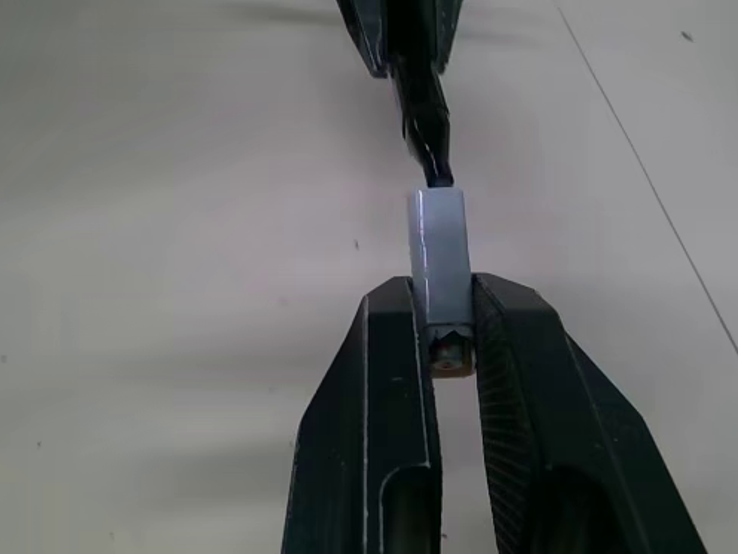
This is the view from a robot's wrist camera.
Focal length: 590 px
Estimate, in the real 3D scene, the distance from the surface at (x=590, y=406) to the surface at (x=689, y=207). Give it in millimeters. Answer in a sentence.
The distance of the surface at (x=590, y=406) from the surface at (x=689, y=207) is about 252 millimetres.
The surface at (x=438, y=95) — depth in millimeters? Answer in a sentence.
Relative to the camera, the surface at (x=438, y=95) sits at a depth of 125 millimetres.
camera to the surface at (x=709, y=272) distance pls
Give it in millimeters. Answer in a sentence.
The distance from the camera to the surface at (x=709, y=272) is 262 millimetres.
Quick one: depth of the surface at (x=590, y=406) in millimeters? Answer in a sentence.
The distance from the camera to the surface at (x=590, y=406) is 66 millimetres.
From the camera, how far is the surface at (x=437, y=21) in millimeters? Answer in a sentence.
The surface at (x=437, y=21) is at a depth of 135 millimetres.
